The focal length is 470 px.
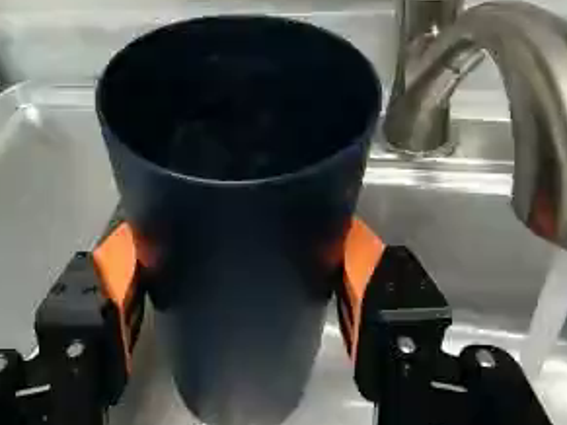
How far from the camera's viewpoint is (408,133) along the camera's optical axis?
40.1 centimetres

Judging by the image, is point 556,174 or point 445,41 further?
point 445,41

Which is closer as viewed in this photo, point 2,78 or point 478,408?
point 478,408

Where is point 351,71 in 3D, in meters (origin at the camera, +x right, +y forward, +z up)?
(0.019, 0.128, 0.040)

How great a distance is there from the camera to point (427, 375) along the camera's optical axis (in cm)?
12.9

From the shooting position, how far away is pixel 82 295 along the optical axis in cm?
13.0

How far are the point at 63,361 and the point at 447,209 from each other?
36.7cm

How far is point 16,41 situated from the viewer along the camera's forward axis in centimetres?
51.3

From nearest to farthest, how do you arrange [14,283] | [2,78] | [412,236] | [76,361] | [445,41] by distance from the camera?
[76,361]
[445,41]
[14,283]
[412,236]
[2,78]

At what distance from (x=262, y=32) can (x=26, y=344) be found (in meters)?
0.336

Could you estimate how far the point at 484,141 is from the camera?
426 millimetres

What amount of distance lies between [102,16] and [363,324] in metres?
0.481

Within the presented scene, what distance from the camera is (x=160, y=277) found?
122 mm

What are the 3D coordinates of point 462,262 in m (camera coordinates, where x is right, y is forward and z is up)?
(0.167, 0.471, -0.044)

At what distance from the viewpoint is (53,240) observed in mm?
419

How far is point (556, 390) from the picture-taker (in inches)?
19.61

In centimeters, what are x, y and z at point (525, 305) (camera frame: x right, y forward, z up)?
(23.0, 49.2, -8.6)

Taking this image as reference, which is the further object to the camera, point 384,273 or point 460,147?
point 460,147

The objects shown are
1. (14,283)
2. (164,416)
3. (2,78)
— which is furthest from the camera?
(2,78)

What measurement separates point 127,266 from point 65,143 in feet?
1.343

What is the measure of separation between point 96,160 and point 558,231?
42.6 centimetres

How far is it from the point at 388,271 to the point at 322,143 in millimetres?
43

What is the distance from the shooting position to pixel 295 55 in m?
0.143
